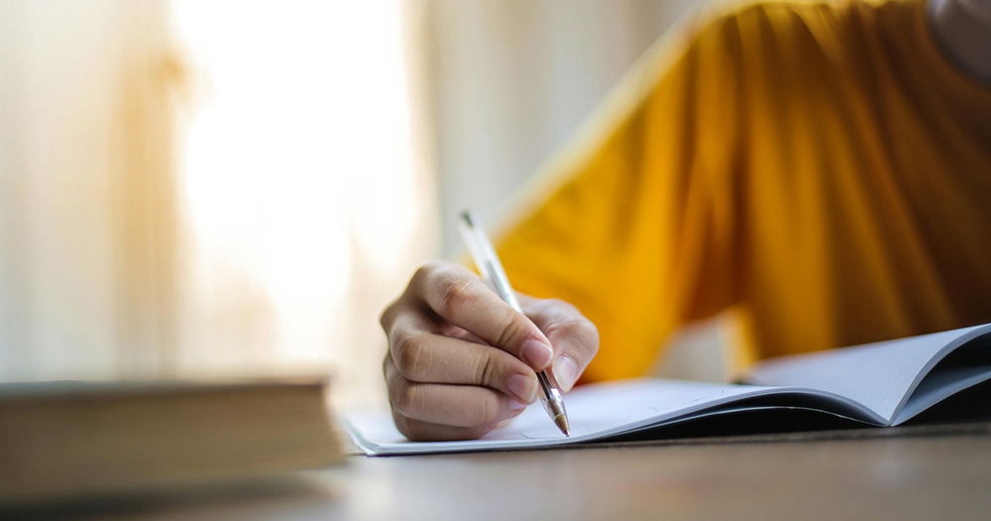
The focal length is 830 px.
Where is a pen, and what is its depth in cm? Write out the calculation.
Location: (509, 298)
Endpoints: (464, 212), (569, 435)
Span in pixels = sqrt((569 - 464)^2 + (435 - 212)^2) = 246 px
True span: about 12.5 cm
Distance = focal length * true span / span in pixels = 830 * 12.5 / 246 = 42.2 cm
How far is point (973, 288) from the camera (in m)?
0.59
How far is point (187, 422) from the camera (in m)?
0.22
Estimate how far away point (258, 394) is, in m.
0.23
